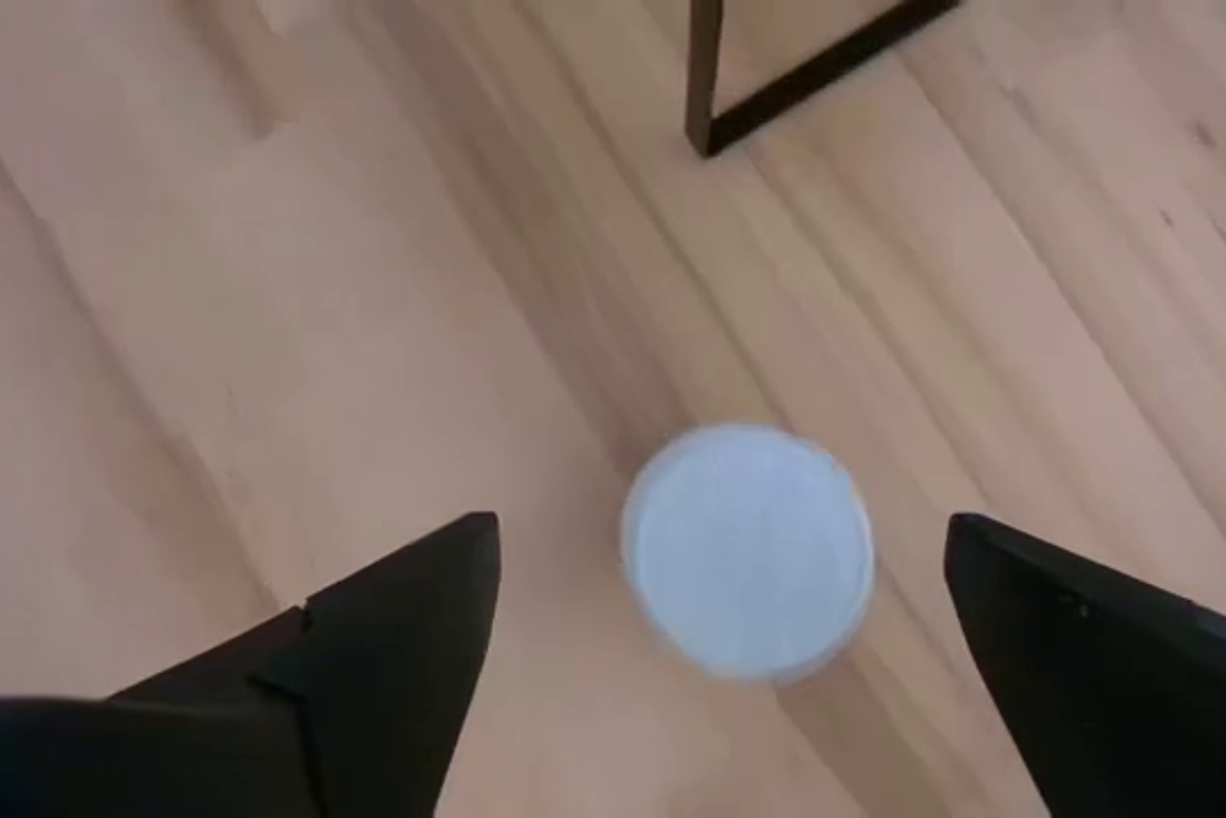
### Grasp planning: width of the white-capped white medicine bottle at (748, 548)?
0.044 m

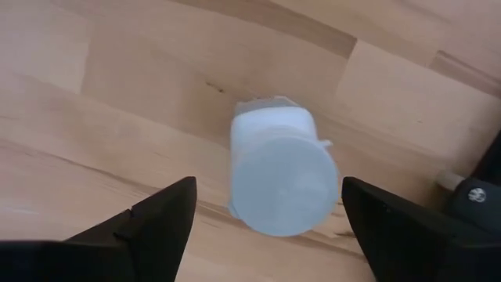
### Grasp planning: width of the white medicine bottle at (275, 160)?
0.037 m

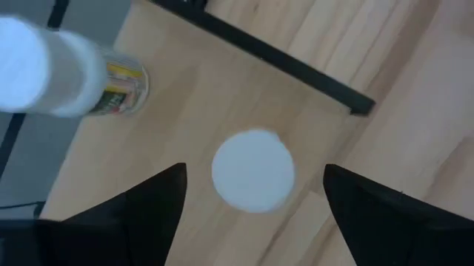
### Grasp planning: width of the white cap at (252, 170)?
0.045 m

